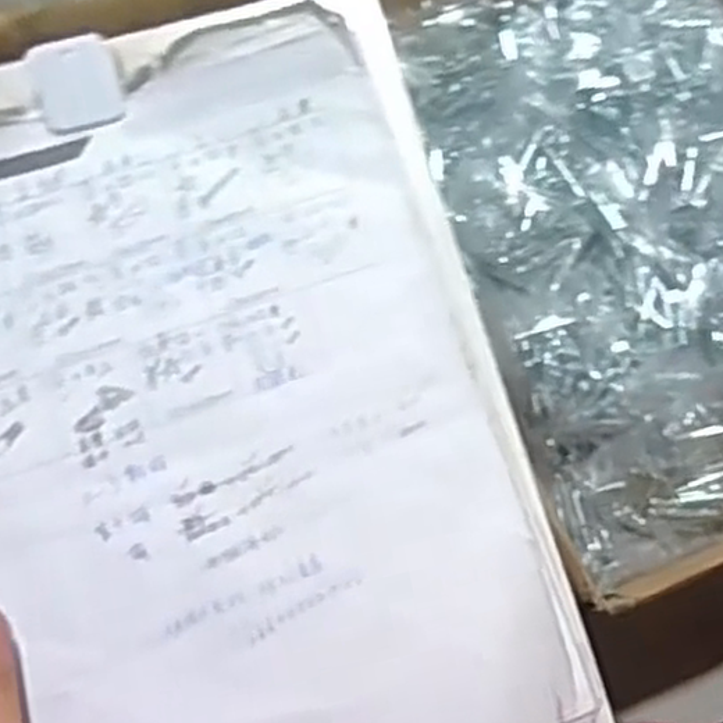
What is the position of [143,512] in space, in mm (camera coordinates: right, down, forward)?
(-80, 57, 386)

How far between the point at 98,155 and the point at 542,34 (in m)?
0.250

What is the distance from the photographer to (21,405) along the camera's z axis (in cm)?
39.1

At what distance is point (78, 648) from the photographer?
37.5 centimetres

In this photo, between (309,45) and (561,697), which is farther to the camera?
(309,45)

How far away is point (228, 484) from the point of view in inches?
15.29

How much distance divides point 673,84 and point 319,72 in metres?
0.206

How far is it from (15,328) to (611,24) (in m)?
0.329

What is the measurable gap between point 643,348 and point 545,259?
0.063 m

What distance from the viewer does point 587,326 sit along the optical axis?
0.465 m

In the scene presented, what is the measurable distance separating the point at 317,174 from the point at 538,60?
18.7 cm

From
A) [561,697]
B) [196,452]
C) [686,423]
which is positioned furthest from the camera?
[686,423]

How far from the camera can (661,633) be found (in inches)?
23.12

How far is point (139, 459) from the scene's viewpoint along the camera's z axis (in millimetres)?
389

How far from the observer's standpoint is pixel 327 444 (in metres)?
0.390

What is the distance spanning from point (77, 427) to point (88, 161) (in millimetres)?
103

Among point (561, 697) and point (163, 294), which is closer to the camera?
point (561, 697)

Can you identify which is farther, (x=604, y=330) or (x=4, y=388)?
(x=604, y=330)

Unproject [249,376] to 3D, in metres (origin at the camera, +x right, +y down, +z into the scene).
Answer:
(-0.042, 0.006, 0.393)

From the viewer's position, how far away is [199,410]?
0.392m

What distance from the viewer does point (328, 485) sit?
387 millimetres

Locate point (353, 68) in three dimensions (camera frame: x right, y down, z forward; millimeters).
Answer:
(-2, -115, 406)

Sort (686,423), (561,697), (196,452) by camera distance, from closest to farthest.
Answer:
1. (561,697)
2. (196,452)
3. (686,423)
